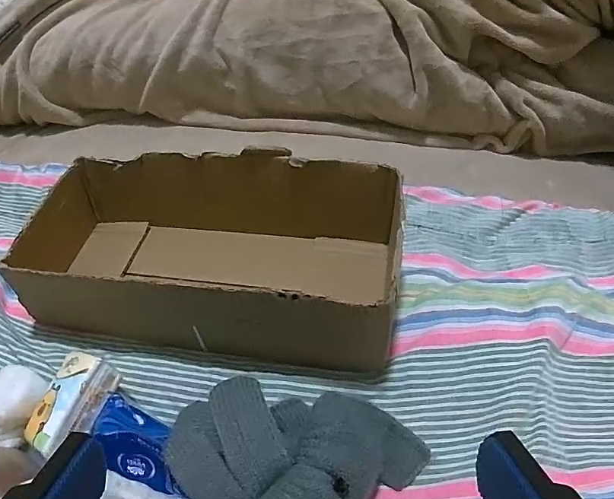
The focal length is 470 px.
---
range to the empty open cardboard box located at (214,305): 24.5cm
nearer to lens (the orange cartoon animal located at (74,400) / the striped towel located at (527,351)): the orange cartoon animal
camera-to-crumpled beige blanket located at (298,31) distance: 49.6cm
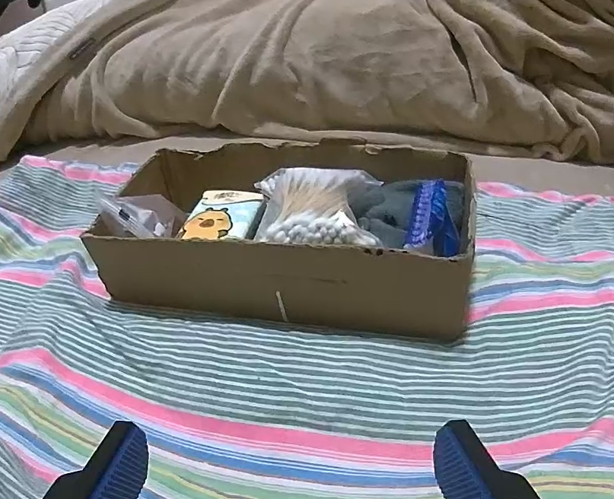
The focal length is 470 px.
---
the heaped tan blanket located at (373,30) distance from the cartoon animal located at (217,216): 36.5cm
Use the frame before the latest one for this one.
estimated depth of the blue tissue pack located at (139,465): 18.9cm
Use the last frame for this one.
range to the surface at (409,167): 33.7cm
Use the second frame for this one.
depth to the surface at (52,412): 24.8cm
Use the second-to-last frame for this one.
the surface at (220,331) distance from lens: 26.4cm
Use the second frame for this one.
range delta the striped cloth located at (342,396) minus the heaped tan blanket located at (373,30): -27.8cm
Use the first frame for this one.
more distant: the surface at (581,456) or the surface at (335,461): the surface at (581,456)
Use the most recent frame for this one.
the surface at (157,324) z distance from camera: 30.4cm
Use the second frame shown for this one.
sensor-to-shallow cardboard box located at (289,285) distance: 27.6cm
